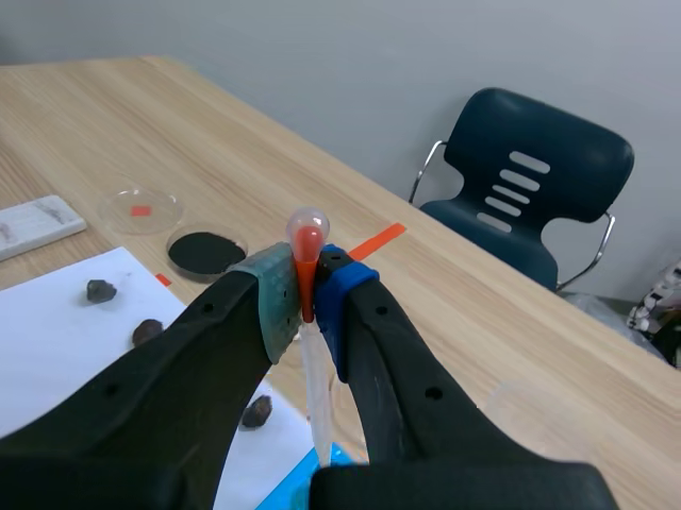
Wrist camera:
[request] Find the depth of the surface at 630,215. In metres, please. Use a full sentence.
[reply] The surface at 630,215 has a depth from the camera of 1.240 m.
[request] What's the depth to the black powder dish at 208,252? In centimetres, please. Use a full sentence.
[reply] The z-distance from the camera to the black powder dish at 208,252 is 48.2 cm.
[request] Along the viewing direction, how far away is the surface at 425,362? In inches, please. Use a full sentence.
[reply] The camera is separated from the surface at 425,362 by 2.9 in.
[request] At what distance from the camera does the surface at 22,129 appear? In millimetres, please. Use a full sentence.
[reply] Seen from the camera, the surface at 22,129 lies at a depth of 581 mm.
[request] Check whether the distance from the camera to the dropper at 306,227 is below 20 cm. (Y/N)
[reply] Y
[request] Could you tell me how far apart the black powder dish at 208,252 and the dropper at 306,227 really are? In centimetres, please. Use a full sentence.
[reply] The distance separating the black powder dish at 208,252 and the dropper at 306,227 is roughly 39.7 cm.
